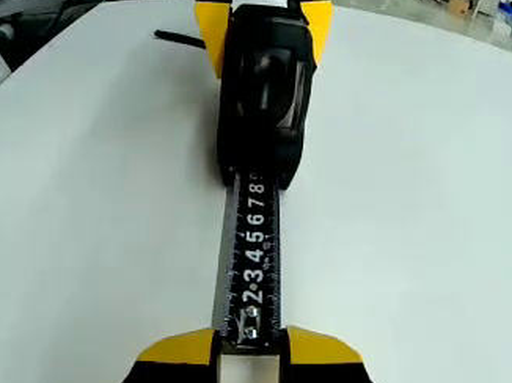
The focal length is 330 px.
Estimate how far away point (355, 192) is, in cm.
17.9
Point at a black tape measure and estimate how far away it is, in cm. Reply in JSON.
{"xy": [252, 330], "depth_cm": 11.3}
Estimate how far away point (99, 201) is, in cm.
16.2
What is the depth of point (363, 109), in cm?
23.7
